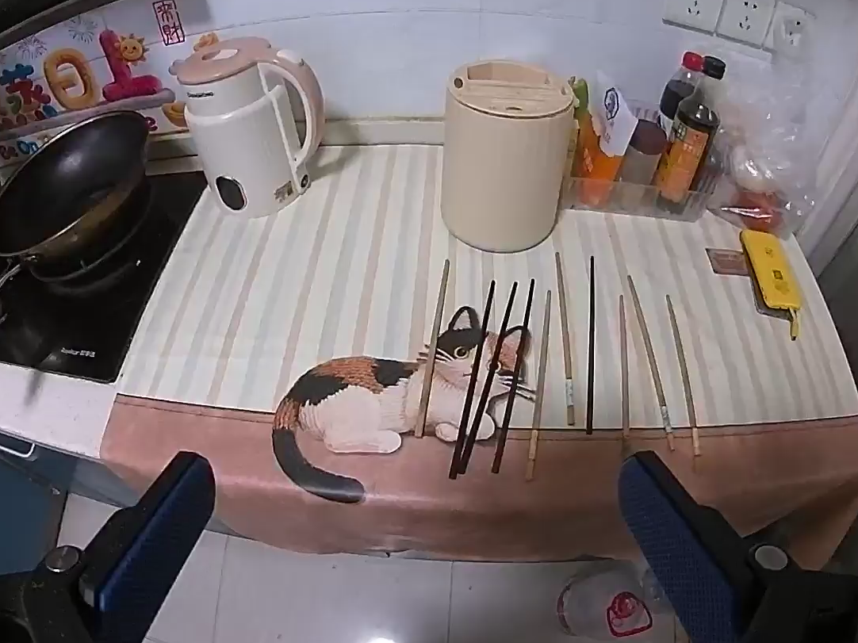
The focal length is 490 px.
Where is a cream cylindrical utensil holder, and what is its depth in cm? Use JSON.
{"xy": [511, 115], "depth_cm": 45.3}
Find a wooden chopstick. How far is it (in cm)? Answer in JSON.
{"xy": [427, 387], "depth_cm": 50.7}
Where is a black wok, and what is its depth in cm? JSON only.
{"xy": [61, 204], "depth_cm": 62.0}
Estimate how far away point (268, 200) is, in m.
0.655
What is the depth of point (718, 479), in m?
0.429
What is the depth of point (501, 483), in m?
0.447
